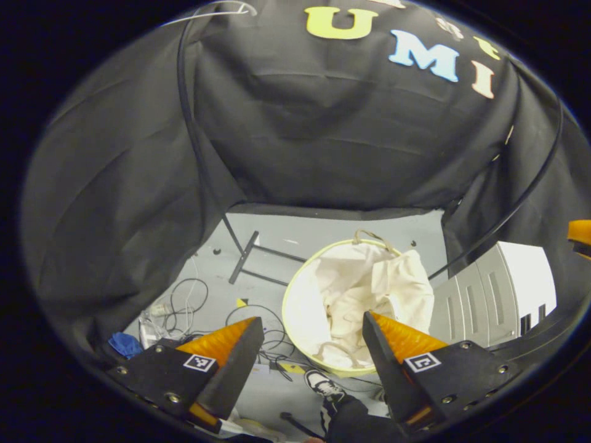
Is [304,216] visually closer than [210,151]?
No

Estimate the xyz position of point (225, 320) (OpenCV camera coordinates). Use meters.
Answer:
(-0.349, 0.532, 0.792)

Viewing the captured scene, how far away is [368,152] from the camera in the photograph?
820 millimetres

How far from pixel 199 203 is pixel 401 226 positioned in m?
1.163

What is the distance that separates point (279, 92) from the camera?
0.619 m

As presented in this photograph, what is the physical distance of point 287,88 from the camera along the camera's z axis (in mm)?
607

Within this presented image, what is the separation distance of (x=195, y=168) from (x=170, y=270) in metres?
0.617

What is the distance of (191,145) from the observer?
2.366 feet

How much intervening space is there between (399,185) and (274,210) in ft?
2.382

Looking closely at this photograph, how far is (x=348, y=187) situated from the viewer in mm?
997

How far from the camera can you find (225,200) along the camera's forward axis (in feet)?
3.216

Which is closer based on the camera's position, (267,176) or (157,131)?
(157,131)

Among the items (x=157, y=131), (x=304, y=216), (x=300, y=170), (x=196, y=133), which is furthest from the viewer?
(x=304, y=216)

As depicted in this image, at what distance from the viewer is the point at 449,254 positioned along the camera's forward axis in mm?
1004

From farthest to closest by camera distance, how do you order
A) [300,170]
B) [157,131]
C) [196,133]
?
[300,170], [196,133], [157,131]

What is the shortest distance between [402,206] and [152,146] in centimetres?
139.0

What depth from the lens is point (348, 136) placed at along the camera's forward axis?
0.763 metres

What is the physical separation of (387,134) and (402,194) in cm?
46.0

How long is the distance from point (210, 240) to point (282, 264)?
433 millimetres

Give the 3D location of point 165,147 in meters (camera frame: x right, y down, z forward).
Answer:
(-0.548, -0.347, 0.638)

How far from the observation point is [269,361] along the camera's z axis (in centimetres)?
66.3

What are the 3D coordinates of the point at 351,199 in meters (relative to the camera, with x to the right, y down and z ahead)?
(0.315, -0.141, 1.067)

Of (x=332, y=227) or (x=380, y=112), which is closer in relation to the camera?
(x=380, y=112)
